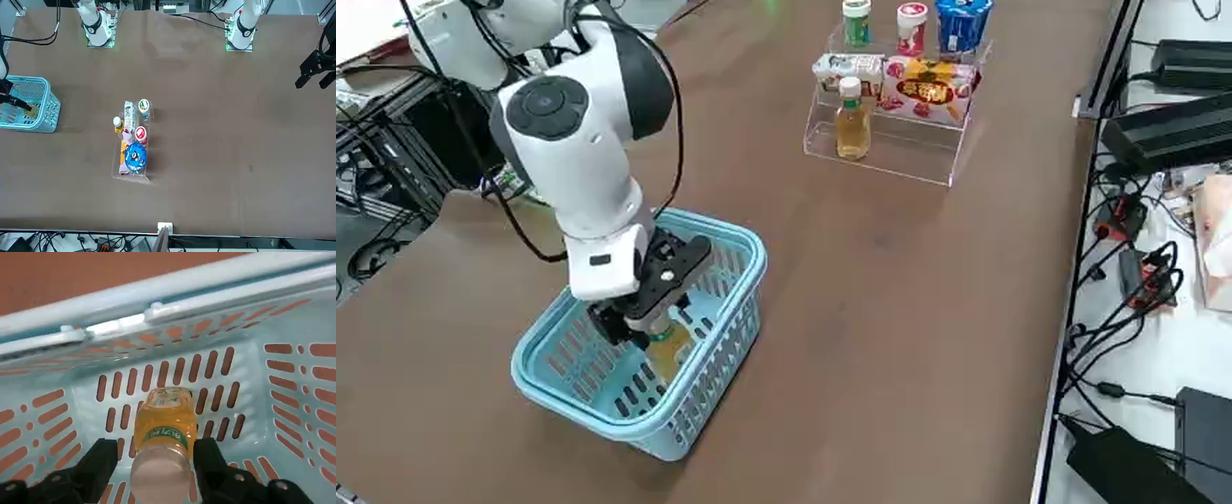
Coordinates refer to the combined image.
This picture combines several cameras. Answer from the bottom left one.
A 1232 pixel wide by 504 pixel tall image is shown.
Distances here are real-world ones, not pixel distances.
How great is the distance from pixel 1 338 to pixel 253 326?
0.229 metres

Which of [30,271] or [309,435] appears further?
[30,271]

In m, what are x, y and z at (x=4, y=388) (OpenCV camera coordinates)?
(-0.146, 0.007, 0.178)

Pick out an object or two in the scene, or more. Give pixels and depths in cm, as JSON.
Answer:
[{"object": "juice bottle", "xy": [163, 435], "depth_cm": 15.4}]

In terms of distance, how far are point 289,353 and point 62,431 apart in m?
0.270

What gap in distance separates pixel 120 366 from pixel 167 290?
0.658 ft

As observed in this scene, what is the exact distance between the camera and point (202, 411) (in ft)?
0.933

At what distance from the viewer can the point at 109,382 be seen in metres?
0.279

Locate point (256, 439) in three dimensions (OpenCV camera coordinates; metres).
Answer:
(0.123, 0.084, 0.287)

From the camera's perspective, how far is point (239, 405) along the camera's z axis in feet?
0.919

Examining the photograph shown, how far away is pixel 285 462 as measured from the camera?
24.1 centimetres

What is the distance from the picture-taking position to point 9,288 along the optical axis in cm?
26.3

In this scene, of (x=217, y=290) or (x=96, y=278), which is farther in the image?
(x=96, y=278)

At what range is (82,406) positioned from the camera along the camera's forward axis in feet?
0.931

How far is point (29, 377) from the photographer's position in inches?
8.03

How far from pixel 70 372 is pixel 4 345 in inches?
7.00

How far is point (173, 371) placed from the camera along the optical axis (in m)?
0.275
